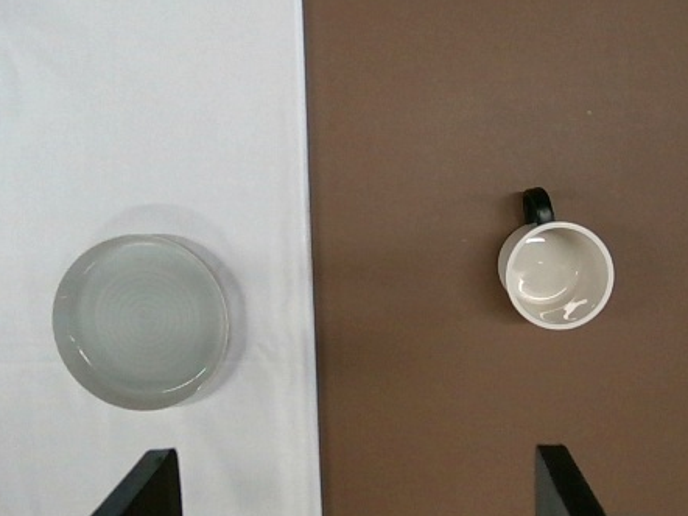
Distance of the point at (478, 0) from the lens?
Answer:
about 57.3 cm
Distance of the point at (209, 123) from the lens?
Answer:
about 62.0 cm
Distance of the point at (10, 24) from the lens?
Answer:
about 63.6 cm
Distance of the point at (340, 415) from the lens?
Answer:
about 63.7 cm
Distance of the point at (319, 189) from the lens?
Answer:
about 61.4 cm
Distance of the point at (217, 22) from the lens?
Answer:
about 60.8 cm
